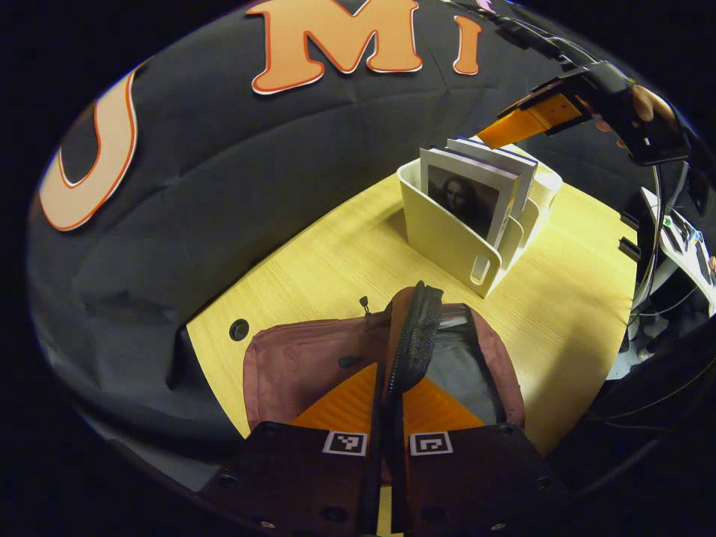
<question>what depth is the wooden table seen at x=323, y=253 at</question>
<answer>55.3 centimetres</answer>
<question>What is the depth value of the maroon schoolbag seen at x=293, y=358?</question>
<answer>30.8 centimetres</answer>
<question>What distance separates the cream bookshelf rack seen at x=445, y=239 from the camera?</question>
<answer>38.8 centimetres</answer>
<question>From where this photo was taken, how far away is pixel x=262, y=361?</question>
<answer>29.8 centimetres</answer>
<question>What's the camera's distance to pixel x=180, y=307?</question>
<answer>44.1 centimetres</answer>
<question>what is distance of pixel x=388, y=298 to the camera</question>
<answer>45.1 centimetres</answer>
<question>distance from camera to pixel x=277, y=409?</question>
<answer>26.0 centimetres</answer>
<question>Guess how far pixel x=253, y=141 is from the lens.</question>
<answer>31.9 centimetres</answer>
